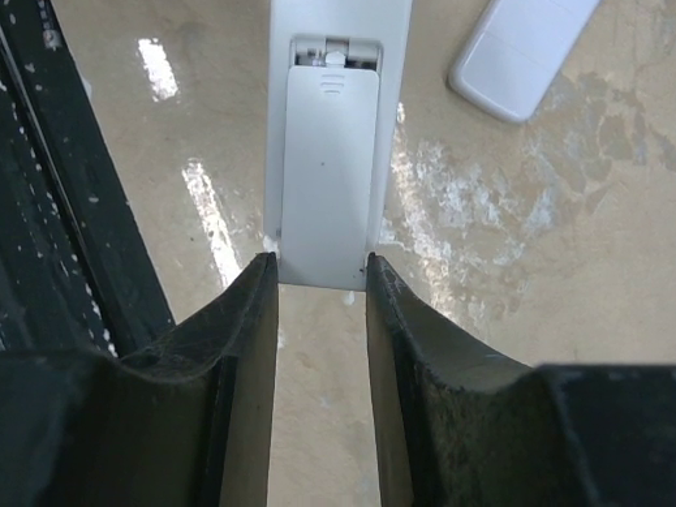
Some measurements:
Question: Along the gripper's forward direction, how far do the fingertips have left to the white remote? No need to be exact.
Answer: 18 cm

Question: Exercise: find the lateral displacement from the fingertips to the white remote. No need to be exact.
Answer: right: 12 cm

